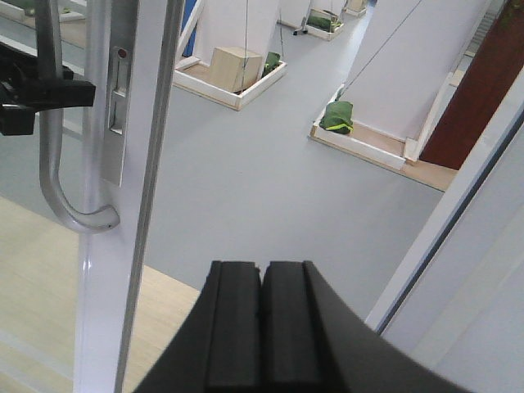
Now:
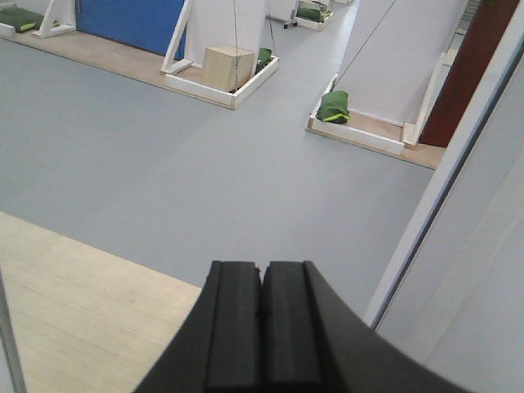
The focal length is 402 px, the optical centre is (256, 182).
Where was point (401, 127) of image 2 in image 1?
[403, 142]
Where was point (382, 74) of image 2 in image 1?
[388, 88]
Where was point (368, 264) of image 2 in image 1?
[360, 276]
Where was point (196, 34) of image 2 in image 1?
[206, 33]
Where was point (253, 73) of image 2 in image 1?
[260, 76]
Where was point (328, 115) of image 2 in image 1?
[332, 125]
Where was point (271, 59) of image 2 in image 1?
[279, 64]
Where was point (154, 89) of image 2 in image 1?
hidden
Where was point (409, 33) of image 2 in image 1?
[419, 50]
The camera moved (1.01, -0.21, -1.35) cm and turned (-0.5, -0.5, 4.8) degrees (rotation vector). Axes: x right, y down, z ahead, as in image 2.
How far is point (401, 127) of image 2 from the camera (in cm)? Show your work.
In image 1: (403, 142)
Lens distortion: small
Corrected for the turn = (403, 142) rotated by (0.5, 0.5, -4.8) degrees = (403, 126)
Parallax in x = 403 - 401 = 2 px, too small to triangulate
Depth by eye ~ 282.7 cm
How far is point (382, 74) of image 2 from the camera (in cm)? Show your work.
In image 1: (388, 88)
Lens distortion: small
Corrected for the turn = (388, 88) rotated by (0.5, 0.5, -4.8) degrees = (384, 73)
Parallax in x = 384 - 382 = 2 px, too small to triangulate
Depth by eye ~ 270.7 cm
